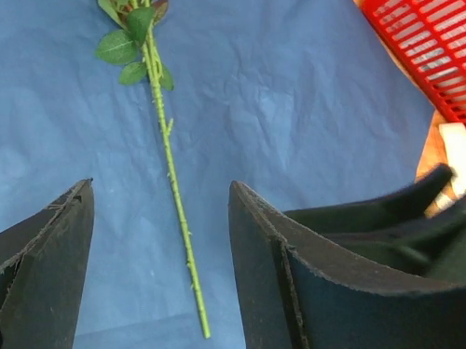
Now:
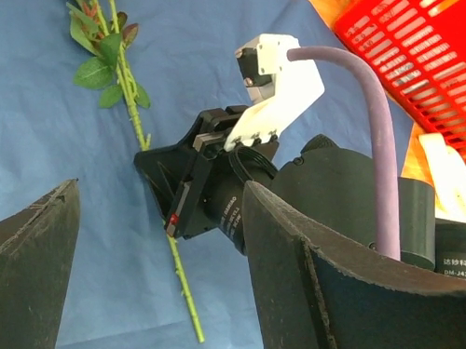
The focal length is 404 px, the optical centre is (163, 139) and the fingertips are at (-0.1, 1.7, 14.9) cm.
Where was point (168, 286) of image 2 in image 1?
[179, 276]
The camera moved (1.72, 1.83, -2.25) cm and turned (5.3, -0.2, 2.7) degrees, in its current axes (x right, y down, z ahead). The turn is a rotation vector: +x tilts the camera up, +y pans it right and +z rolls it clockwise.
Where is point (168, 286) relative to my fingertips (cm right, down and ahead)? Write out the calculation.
In image 1: (179, 276)
Lens distortion: small
Corrected for the turn = (179, 276) rotated by (-5.3, 0.2, -2.7) degrees = (189, 318)
Shift in y = 318 - 286 = 32 px
Pixels from centre = 318 - 139 = 179 px
Depth = (focal length × move down - pixels from centre × move ahead) / shift = (404 × 1.83 - 179 × (-2.25)) / 32 = (739.32 - (-402.75)) / 32 = 1142.07 / 32 = 35.7 cm
Right of the camera = (x - centre x) × depth / focal length = (168 - 163) × 35.7 / 404 = 0.4 cm
Down from the camera = (y - centre y) × depth / focal length = (286 - 139) × 35.7 / 404 = 13.0 cm
Offset = (right, down, depth) - fingertips = (0.4, 13.0, 35.7) - (-0.1, 1.7, 14.9) = (0.5, 11.3, 20.8) cm
Would closing now pinch that exact spot? no
